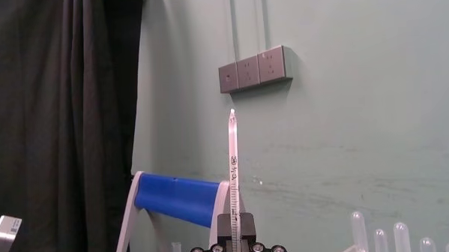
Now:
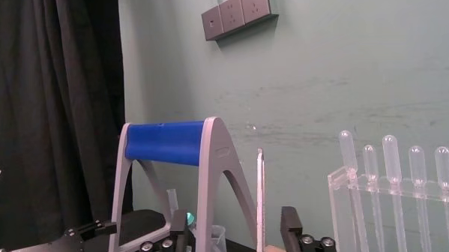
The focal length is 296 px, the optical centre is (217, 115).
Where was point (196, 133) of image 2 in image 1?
[209, 194]
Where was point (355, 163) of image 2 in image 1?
[366, 245]
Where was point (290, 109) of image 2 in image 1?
[298, 168]
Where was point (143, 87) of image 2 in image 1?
[153, 128]
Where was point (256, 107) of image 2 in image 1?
[265, 162]
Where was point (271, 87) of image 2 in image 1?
[281, 145]
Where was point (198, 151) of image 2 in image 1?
[211, 213]
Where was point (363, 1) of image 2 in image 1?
[374, 76]
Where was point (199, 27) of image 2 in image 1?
[214, 79]
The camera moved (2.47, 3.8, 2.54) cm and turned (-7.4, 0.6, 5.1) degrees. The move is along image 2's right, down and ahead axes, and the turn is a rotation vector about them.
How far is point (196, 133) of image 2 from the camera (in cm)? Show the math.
Same point in image 1: (209, 194)
Lens distortion: small
Corrected for the turn = (209, 194) rotated by (7.4, -0.6, -5.1) degrees = (211, 155)
Disparity in y = 155 - 133 = 22 px
Pixels from centre = 155 - 115 = 40 px
Depth = (focal length × move down - pixels from centre × move ahead) / disparity = (296 × 3.8 - 40 × 2.54) / 22 = (1124.8 - 101.6) / 22 = 1023.2 / 22 = 46.5 cm
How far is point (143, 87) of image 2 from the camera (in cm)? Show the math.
Same point in image 1: (153, 128)
Lens distortion: small
Corrected for the turn = (153, 128) rotated by (7.4, -0.6, -5.1) degrees = (149, 96)
Disparity in y = 96 - 87 = 9 px, too small to triangulate
Estimated depth ≈ 136.0 cm
